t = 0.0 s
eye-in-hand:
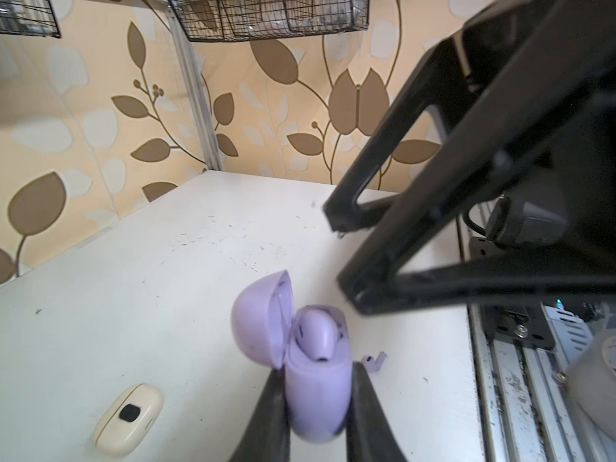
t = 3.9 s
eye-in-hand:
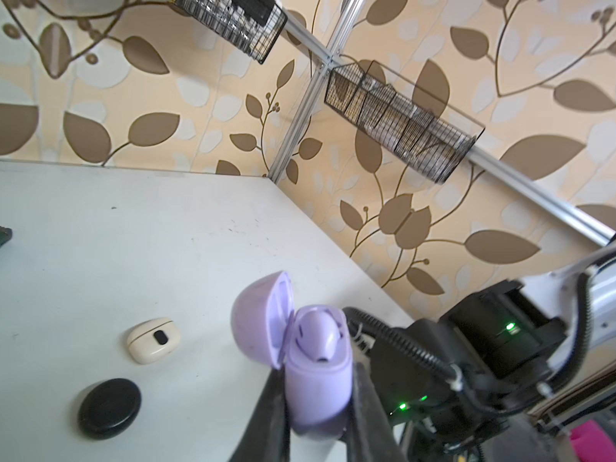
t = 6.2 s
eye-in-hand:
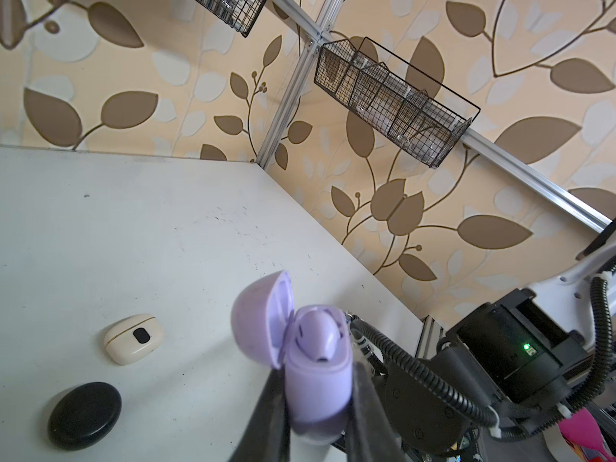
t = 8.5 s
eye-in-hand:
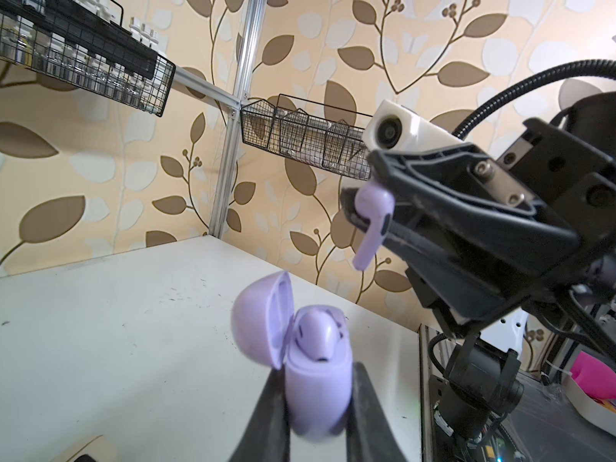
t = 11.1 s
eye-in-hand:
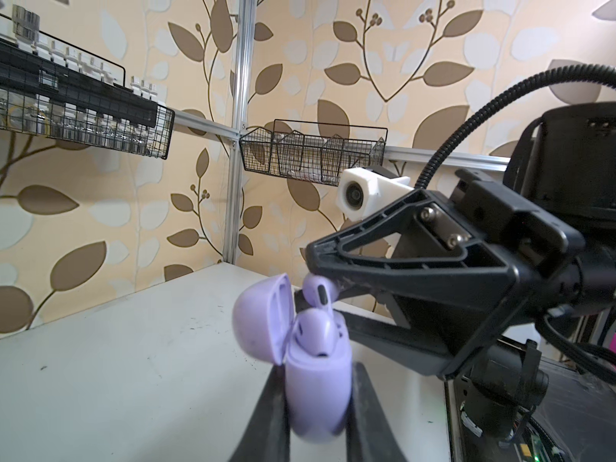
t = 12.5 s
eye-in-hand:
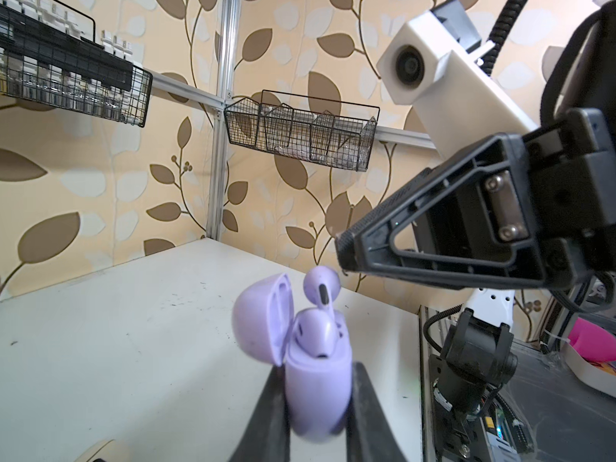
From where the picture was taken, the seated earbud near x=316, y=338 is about 7.5 centimeters away.
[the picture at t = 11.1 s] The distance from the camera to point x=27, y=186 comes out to 47.0 centimeters.
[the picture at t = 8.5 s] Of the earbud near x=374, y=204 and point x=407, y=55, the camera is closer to the earbud near x=374, y=204.
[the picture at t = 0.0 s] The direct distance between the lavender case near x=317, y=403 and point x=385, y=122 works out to 9.5 centimeters.
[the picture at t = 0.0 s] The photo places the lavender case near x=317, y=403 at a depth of 6.9 centimeters.
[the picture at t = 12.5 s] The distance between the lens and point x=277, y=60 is 75.6 centimeters.
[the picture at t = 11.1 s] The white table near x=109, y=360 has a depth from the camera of 43.6 centimeters.
